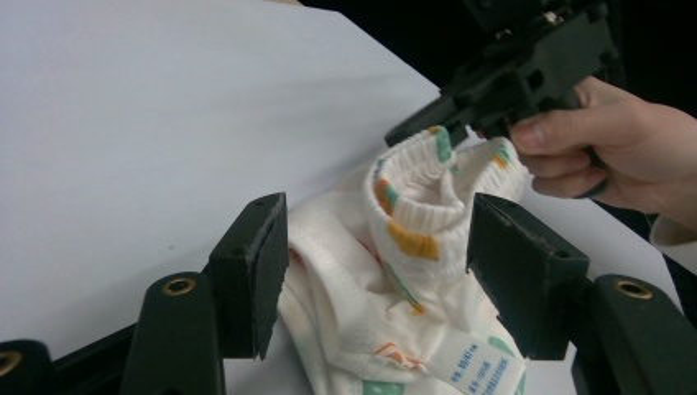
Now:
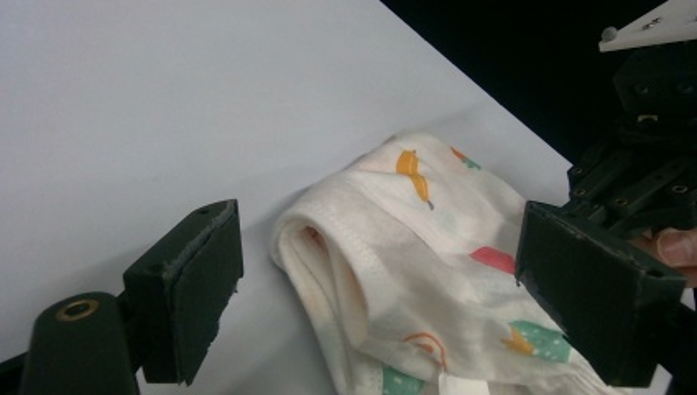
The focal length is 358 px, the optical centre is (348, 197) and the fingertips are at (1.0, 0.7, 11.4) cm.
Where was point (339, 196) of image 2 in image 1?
[315, 218]
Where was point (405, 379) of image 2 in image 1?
[384, 387]
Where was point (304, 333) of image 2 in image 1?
[286, 349]
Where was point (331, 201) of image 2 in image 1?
[308, 223]
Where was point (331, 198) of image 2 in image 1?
[308, 220]
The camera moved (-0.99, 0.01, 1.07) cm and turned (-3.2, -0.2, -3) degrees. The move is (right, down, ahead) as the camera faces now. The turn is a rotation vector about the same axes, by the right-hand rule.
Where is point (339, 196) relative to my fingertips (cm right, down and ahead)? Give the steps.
In image 1: (315, 218)
Lens distortion: small
Corrected for the turn = (315, 218) rotated by (3.2, 0.2, 3) degrees = (316, 196)
Disparity in x = 316 − 339 = -23 px
Pixels from centre = 316 − 348 = -32 px
Depth = (focal length × move right − pixels from centre × move ahead) / disparity = (358 × (-0.99) − (-32) × 1.07) / (-23) = (-354.42 − (-34.24)) / (-23) = -320.18 / (-23) = 13.9 cm
Right of the camera = (x − centre x) × depth / focal length = (339 − 348) × 13.9 / 358 = -0.3 cm
Down from the camera = (y − centre y) × depth / focal length = (196 − 197) × 13.9 / 358 = 0.0 cm
From the fingertips = (right, down, depth) − fingertips = (-0.3, 0.0, 13.9) − (1.0, 0.7, 11.4) = (-1.3, -0.7, 2.5) cm
Is that point where the fingertips would close? no
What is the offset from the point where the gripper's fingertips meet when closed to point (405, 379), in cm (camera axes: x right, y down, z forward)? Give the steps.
In image 1: (384, 387)
Lens distortion: small
Corrected for the turn = (384, 387) rotated by (3.2, 0.2, 3) degrees = (375, 364)
Disparity in x = 375 − 405 = -30 px
Pixels from centre = 375 − 348 = 27 px
Depth = (focal length × move right − pixels from centre × move ahead) / disparity = (358 × (-0.99) − 27 × 1.07) / (-30) = (-354.42 − 28.89) / (-30) = -383.31 / (-30) = 12.8 cm
Right of the camera = (x − centre x) × depth / focal length = (405 − 348) × 12.8 / 358 = 2.0 cm
Down from the camera = (y − centre y) × depth / focal length = (379 − 197) × 12.8 / 358 = 6.5 cm
From the fingertips = (right, down, depth) − fingertips = (2.0, 6.5, 12.8) − (1.0, 0.7, 11.4) = (1.0, 5.8, 1.4) cm
Is that point where the fingertips would close? no
